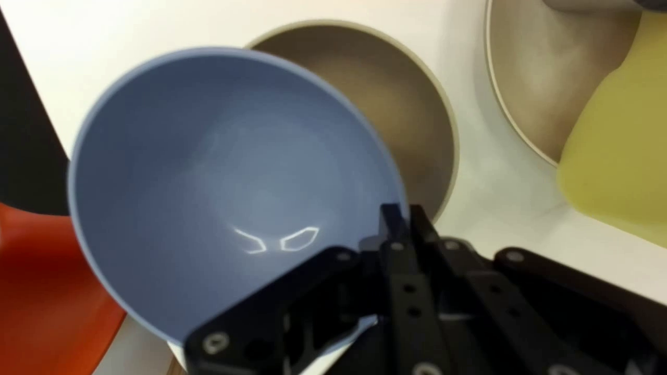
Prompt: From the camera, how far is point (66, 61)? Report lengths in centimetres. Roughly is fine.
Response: 28 centimetres.

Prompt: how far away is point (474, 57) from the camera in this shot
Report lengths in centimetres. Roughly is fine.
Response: 27 centimetres.

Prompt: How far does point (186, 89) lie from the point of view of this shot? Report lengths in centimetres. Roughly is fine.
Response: 18 centimetres.

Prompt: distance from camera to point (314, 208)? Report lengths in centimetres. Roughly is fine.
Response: 23 centimetres.

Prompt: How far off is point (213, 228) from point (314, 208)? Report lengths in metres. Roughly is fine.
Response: 0.06 metres.

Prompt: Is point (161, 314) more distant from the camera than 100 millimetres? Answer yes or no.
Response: Yes.

